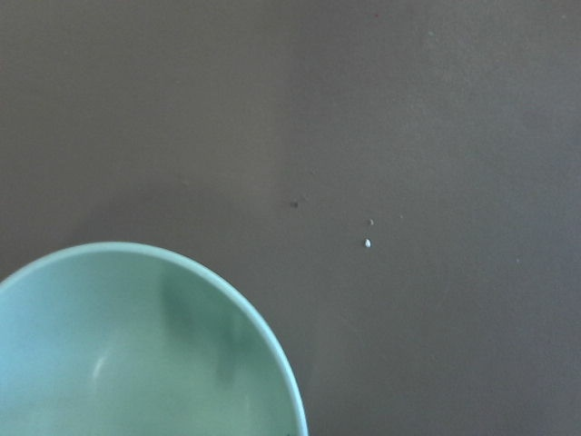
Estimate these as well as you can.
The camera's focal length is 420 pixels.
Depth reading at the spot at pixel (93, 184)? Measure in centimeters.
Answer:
approximately 20.7cm
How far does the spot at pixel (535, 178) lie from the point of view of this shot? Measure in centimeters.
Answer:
approximately 18.0cm
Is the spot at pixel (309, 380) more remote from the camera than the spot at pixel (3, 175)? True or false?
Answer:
false
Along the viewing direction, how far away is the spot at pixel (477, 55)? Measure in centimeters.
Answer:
approximately 19.0cm
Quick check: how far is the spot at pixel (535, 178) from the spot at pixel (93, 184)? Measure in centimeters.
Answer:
approximately 20.4cm
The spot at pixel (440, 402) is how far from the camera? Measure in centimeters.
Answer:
approximately 17.5cm
